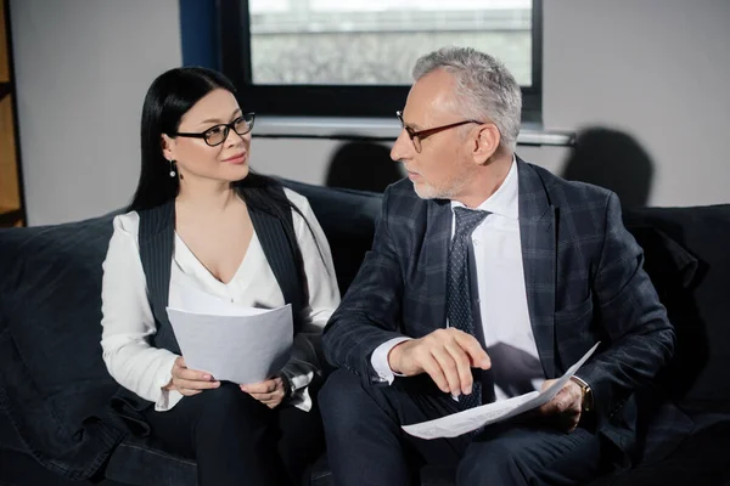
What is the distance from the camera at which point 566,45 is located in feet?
8.51

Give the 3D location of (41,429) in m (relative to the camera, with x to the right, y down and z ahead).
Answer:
(-0.73, 0.42, 2.18)

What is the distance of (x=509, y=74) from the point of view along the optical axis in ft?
6.34

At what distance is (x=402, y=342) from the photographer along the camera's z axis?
5.84 feet

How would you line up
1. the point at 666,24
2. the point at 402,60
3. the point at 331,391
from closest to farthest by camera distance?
the point at 331,391 → the point at 666,24 → the point at 402,60

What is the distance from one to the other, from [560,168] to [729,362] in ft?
2.42

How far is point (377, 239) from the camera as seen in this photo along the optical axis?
2092mm

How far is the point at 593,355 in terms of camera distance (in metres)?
1.95

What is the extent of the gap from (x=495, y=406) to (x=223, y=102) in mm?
960

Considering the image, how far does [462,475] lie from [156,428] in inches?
28.3

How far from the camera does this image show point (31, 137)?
3.37m

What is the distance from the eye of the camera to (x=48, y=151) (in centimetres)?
336

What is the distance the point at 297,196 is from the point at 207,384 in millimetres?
539

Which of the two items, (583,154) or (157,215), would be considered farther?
(583,154)

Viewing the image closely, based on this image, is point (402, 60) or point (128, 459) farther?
point (402, 60)

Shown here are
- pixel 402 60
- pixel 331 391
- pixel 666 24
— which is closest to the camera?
pixel 331 391

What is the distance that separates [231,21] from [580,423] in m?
2.04

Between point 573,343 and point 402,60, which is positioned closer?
point 573,343

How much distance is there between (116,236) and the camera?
2.13 meters

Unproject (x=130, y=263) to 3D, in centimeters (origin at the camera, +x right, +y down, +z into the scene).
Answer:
(-51, 4, 209)

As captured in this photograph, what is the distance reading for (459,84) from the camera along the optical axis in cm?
190

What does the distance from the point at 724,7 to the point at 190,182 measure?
1421mm

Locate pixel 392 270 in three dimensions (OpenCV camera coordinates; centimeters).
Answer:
(6, 6, 204)
